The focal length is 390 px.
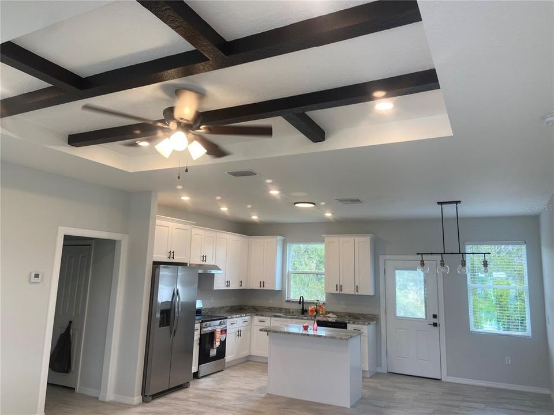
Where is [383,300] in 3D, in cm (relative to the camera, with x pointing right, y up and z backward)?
(195, -170, -705)

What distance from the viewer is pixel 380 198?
5.17m

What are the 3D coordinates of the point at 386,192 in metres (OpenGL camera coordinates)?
(1.37, 0.18, -4.81)

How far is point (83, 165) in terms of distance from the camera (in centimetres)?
407

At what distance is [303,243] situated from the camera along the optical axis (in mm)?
8039

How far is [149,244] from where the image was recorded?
5129 millimetres

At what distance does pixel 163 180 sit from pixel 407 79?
314 centimetres

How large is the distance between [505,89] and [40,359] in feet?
15.9

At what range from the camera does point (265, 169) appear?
3971 millimetres

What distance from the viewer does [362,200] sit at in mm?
5379

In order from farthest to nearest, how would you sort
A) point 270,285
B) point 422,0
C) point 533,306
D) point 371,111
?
point 270,285, point 533,306, point 371,111, point 422,0

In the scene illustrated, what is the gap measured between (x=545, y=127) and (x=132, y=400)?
5132 mm

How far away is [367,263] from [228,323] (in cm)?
272

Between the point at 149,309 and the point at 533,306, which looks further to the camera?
the point at 533,306

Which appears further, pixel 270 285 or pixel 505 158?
pixel 270 285

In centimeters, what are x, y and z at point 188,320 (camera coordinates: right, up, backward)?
(-128, -163, -557)

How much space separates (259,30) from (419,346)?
624 cm

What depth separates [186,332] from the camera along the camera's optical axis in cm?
551

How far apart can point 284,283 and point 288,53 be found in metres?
6.41

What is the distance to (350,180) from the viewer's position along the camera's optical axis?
14.0 feet

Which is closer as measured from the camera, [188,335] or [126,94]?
[126,94]

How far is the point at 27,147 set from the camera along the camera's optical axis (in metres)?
3.48

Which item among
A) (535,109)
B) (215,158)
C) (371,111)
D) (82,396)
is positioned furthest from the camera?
(82,396)
